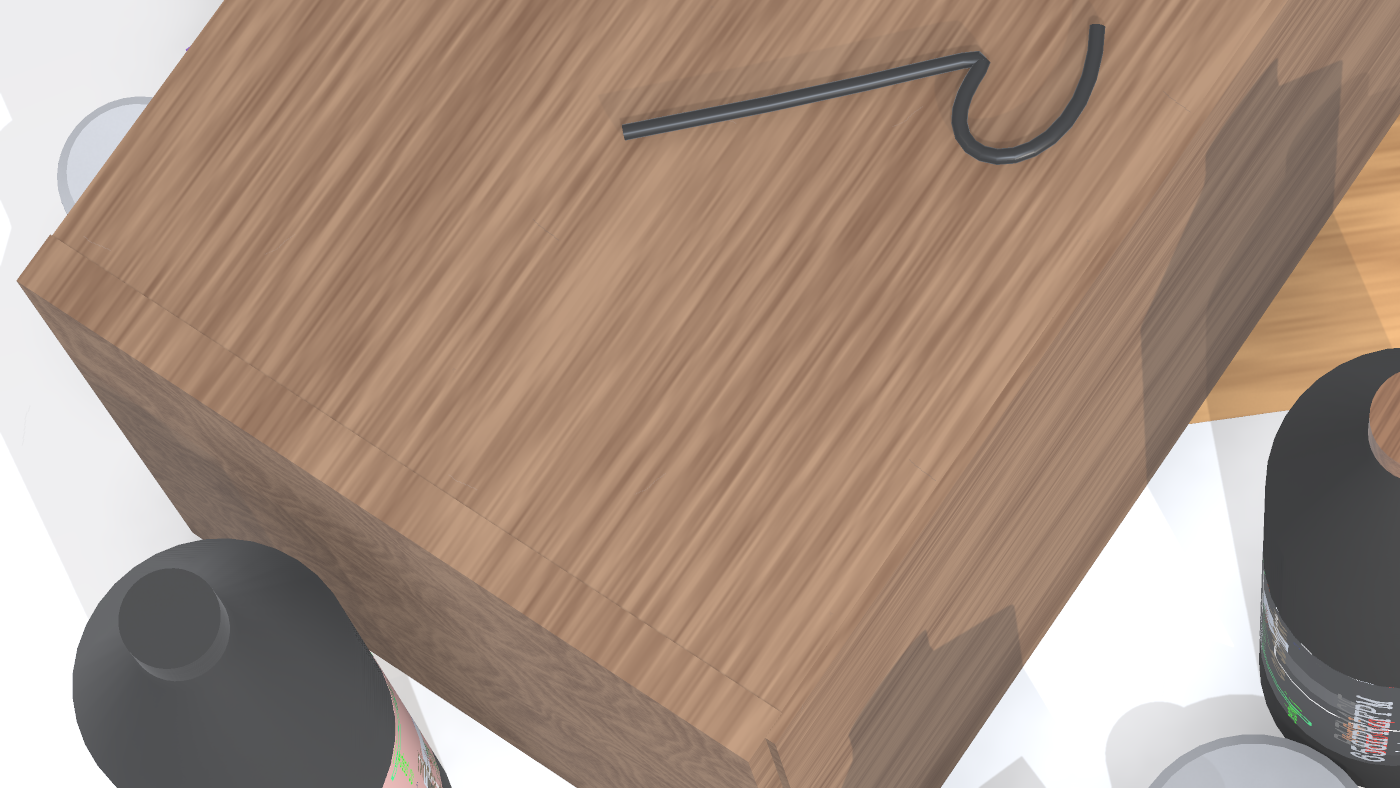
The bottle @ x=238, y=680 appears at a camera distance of 1.65 m.
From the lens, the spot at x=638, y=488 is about 1.63 m away.
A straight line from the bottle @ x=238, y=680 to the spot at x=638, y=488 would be 0.13 m long.
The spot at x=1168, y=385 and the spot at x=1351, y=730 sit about 0.13 m from each other.
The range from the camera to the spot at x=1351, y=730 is 1.82 m.
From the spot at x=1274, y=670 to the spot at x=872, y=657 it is 0.22 m.
